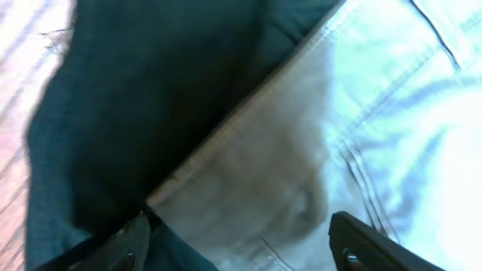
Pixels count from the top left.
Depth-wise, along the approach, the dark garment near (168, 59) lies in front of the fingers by 2.5 centimetres.
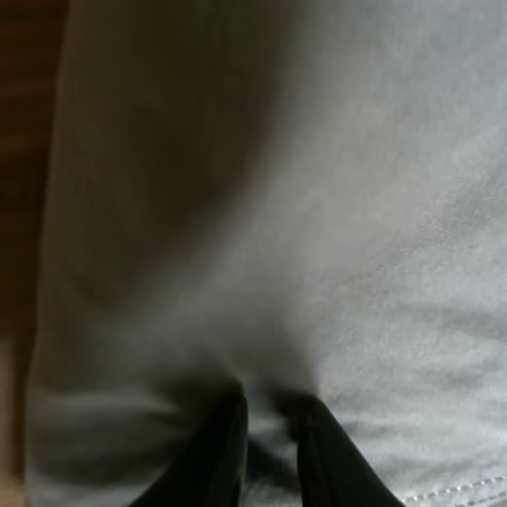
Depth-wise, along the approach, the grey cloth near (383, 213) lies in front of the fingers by 2.1 centimetres.
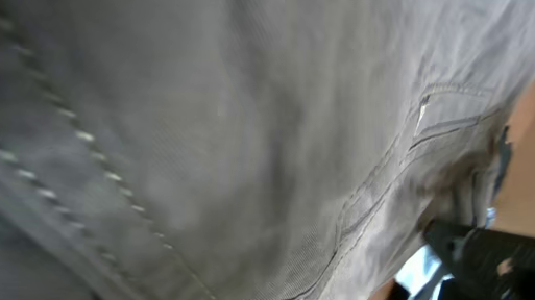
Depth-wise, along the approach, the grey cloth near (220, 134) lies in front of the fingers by 1.7 centimetres.
